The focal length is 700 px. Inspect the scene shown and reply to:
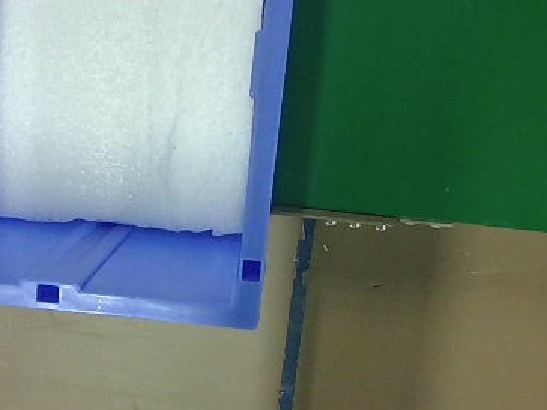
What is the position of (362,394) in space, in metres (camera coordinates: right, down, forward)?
(0.063, 0.133, 0.493)

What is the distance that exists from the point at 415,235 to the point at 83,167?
0.716 ft

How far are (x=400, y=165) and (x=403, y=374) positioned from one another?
168 millimetres

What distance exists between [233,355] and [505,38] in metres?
0.269

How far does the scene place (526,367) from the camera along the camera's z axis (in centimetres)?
48.9

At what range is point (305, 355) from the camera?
0.486 metres

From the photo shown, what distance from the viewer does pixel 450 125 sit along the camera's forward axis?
1.295 feet

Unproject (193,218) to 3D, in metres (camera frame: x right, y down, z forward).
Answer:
(-0.050, 0.008, 0.439)

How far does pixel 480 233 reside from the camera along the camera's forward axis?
466mm

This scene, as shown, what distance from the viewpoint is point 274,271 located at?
472mm

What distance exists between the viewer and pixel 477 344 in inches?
19.07

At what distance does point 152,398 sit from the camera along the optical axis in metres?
0.494

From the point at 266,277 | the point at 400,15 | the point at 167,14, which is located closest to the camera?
the point at 400,15

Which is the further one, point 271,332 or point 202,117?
point 271,332

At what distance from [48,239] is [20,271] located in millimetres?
57

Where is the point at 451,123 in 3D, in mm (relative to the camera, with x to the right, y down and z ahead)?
(100, -45, 395)

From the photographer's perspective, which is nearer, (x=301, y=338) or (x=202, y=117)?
(x=202, y=117)

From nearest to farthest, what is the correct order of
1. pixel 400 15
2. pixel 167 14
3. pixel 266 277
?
pixel 400 15 → pixel 167 14 → pixel 266 277

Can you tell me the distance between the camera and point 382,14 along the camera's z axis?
15.13 inches

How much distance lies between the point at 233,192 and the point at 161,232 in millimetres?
53

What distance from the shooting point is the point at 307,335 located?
483mm

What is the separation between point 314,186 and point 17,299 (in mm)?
170

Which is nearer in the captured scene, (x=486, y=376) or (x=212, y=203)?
(x=212, y=203)
